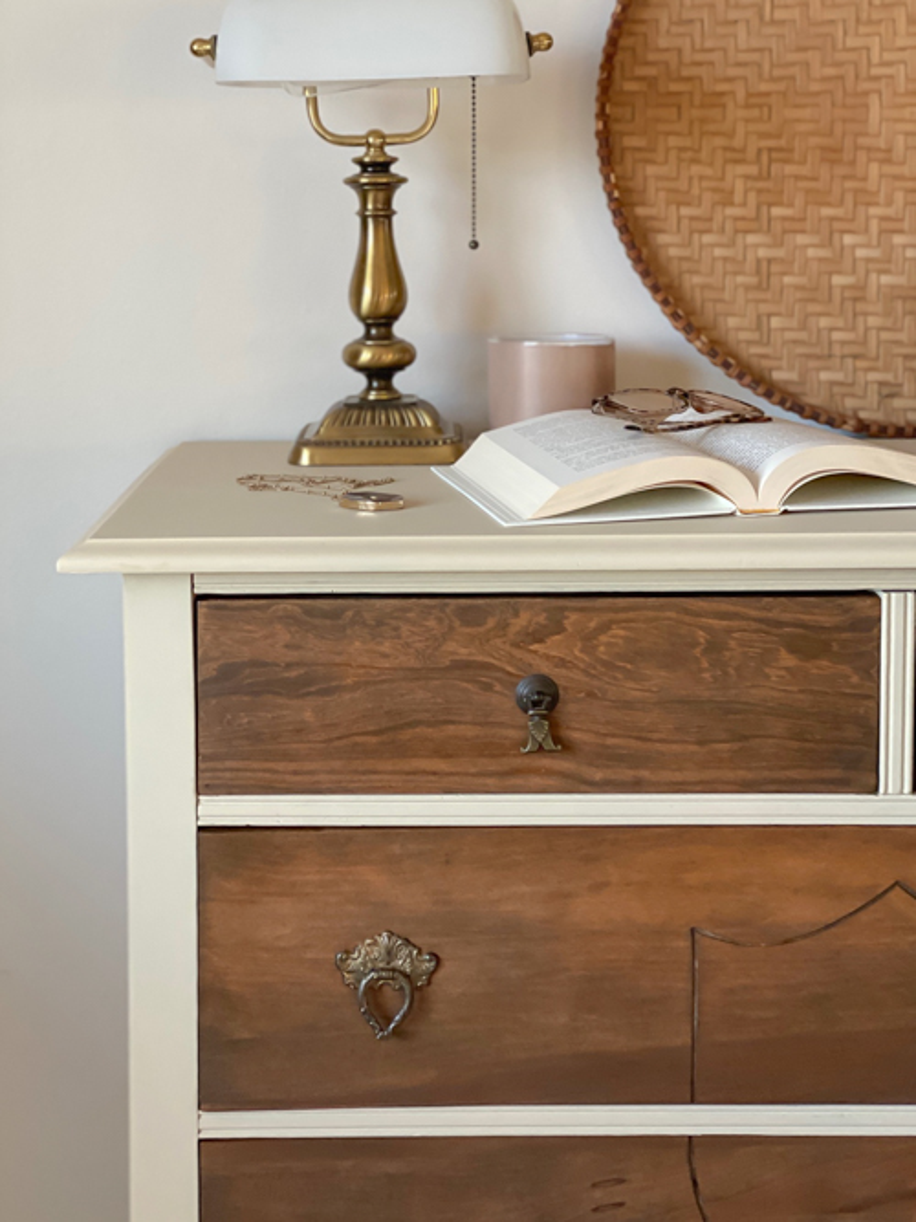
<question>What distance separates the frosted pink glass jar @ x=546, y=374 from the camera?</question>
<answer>about 145.6 centimeters</answer>
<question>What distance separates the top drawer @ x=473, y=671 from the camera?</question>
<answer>about 119.8 centimeters</answer>
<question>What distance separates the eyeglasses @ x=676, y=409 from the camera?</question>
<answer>about 135.9 centimeters</answer>
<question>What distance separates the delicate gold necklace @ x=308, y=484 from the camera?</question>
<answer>about 134.1 centimeters</answer>
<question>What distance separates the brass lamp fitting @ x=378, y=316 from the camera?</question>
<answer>about 146.7 centimeters</answer>
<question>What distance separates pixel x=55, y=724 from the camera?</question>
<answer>about 165.2 centimeters</answer>
